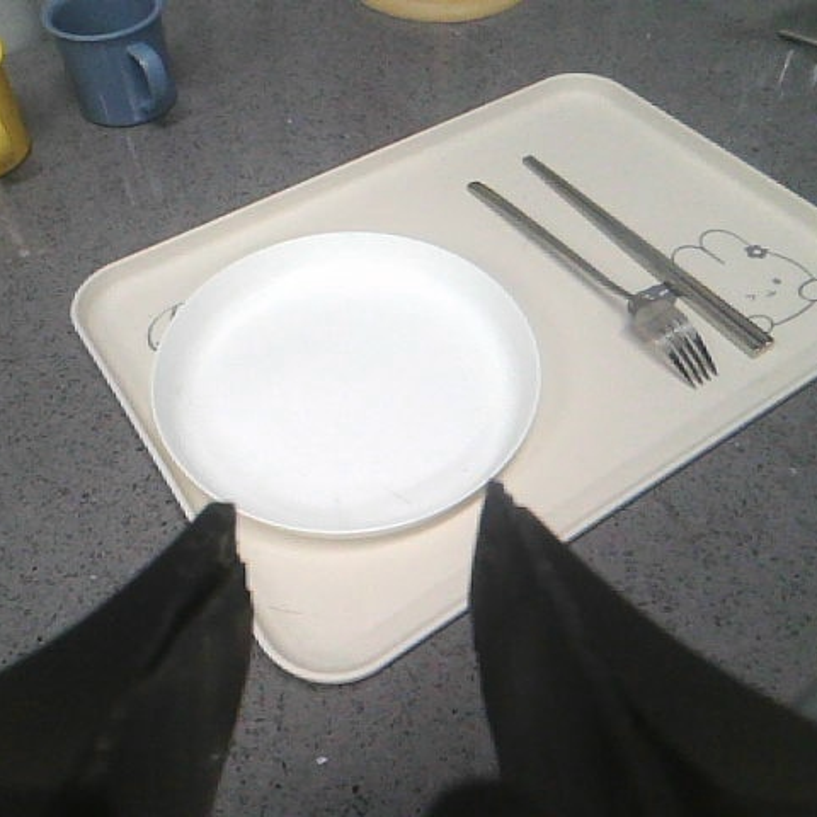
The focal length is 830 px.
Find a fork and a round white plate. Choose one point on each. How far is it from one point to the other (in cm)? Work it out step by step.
Fork: at (662, 327), depth: about 40.9 cm
Round white plate: at (349, 375), depth: about 41.2 cm
Offset in the image plane: about 15.5 cm
Depth offset = 41.2 - 40.9 = 0.3 cm
Distance = sqrt(offset in the image plane^2 + depth offset^2) = sqrt(15.5^2 + 0.3^2) = 15.5 cm
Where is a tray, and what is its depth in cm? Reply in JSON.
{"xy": [341, 605], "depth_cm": 33.9}
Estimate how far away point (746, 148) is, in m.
0.521
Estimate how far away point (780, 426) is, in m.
0.387
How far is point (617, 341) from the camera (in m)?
0.422
